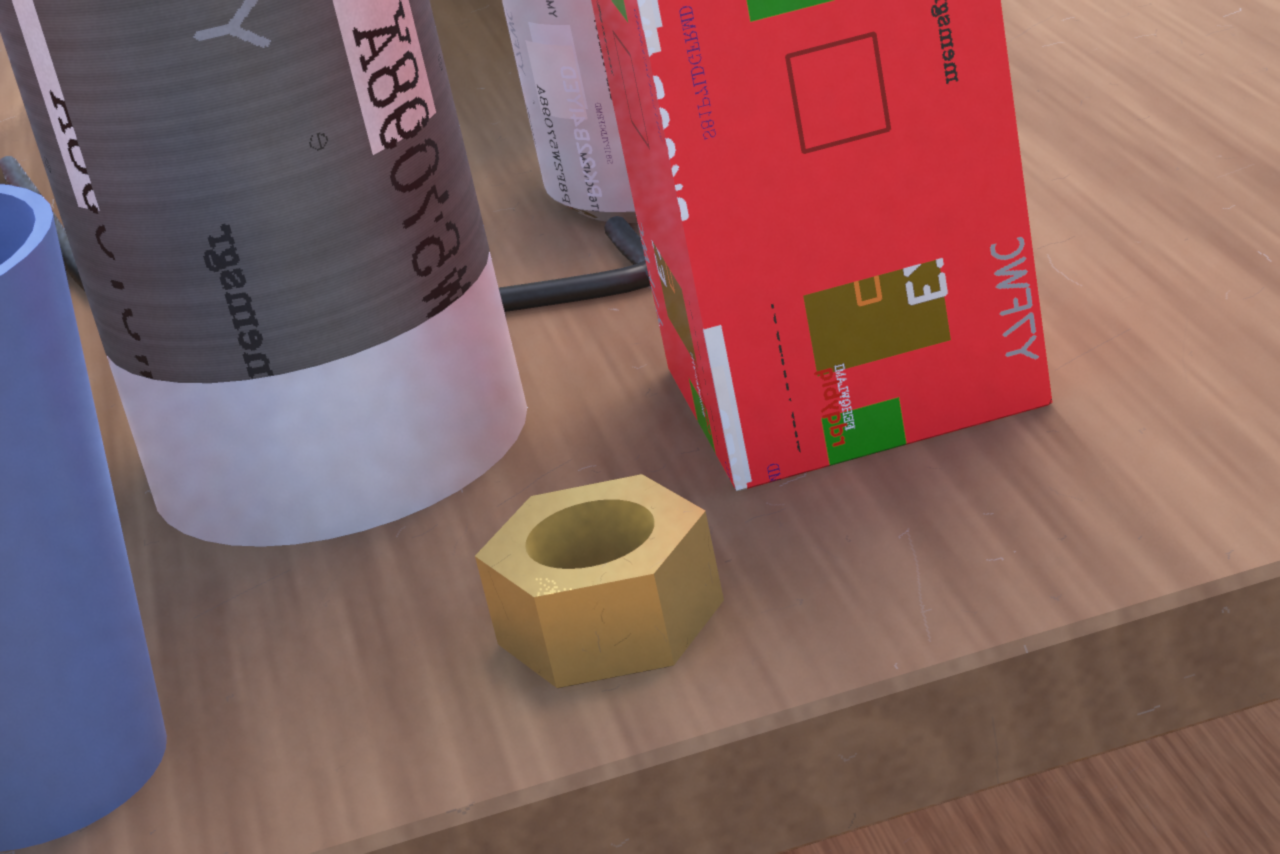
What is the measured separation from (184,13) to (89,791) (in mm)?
148

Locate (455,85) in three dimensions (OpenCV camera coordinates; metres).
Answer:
(-0.059, -0.109, 0.770)

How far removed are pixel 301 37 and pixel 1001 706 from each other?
18.6 cm

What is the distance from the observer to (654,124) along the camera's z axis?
47.4 centimetres

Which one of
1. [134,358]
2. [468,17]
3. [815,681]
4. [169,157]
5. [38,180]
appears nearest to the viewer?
[815,681]

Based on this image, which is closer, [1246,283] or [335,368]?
[335,368]

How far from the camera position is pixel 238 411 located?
50.4cm

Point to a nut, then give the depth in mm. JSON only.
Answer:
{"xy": [607, 600], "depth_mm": 440}

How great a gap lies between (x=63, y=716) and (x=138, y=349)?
0.105m

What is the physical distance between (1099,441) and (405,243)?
14.8 centimetres

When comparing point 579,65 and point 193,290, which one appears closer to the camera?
point 193,290

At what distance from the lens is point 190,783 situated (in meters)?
0.444

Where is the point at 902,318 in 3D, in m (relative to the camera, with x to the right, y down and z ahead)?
(0.053, -0.022, 0.492)

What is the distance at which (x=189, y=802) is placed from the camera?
17.28 inches

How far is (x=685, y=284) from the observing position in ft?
1.613

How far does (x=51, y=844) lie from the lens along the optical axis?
1.429 ft

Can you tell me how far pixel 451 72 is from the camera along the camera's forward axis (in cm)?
78.2

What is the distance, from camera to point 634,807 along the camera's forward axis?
16.83 inches
